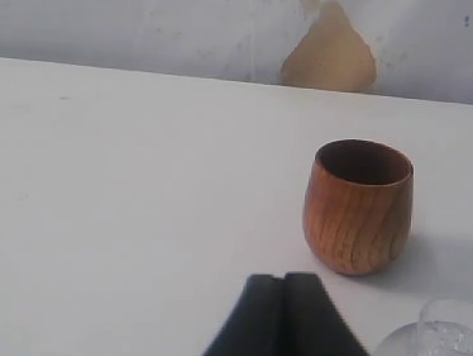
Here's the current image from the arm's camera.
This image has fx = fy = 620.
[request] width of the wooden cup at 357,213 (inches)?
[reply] 2.7 in.
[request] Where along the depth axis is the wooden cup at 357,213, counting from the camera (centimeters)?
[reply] 39.3 cm.
